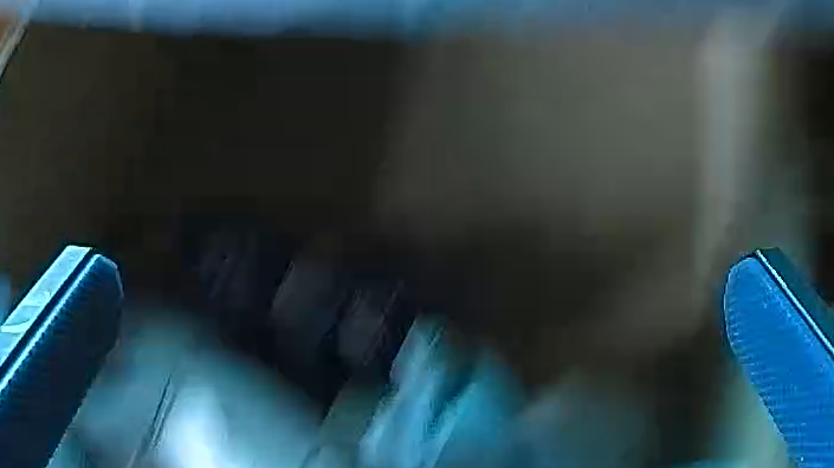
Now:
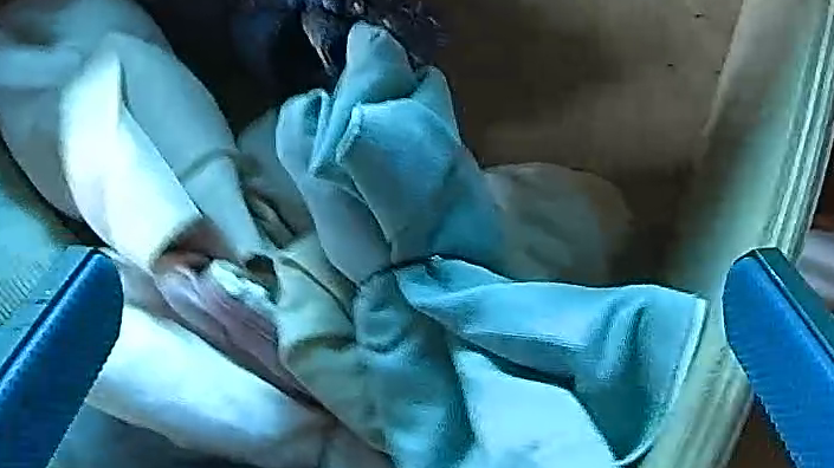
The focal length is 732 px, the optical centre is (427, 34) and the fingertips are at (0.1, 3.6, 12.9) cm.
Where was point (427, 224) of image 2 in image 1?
out of view
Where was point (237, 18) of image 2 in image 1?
[289, 318]
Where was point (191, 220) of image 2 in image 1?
out of view
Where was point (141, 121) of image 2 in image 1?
[248, 432]
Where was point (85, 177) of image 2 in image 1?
out of view
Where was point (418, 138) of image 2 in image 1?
[489, 413]
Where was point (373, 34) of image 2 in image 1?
[428, 337]
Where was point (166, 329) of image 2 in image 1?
out of view
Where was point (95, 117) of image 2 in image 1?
[205, 438]
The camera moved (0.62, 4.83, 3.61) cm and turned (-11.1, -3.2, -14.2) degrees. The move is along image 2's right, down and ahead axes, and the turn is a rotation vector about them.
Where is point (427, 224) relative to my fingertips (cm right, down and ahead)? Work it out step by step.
Same point in image 1: out of view, so can't triangulate
Estimated depth ≈ 14.1 cm
Right of the camera = (x - centre x) × depth / focal length = (427 - 427) × 14.1 / 732 = 0.0 cm
Down from the camera = (y - centre y) × depth / focal length = (224 - 34) × 14.1 / 732 = 3.7 cm
Offset = (right, down, depth) - fingertips = (0.0, 3.7, 14.1) - (0.1, 3.6, 12.9) = (-0.1, 0.1, 1.2) cm
Between the fingers? maybe
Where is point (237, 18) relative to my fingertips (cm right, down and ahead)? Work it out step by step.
Same point in image 1: (289, 318)
Lens distortion: too large to triangulate
Estimated depth ≈ 23.1 cm
Right of the camera = (x - centre x) × depth / focal length = (237 - 427) × 23.1 / 732 = -6.0 cm
Down from the camera = (y - centre y) × depth / focal length = (18 - 34) × 23.1 / 732 = -0.5 cm
Offset = (right, down, depth) - fingertips = (-6.0, -0.5, 23.1) - (0.1, 3.6, 12.9) = (-6.1, -4.1, 10.2) cm
Between the fingers? no
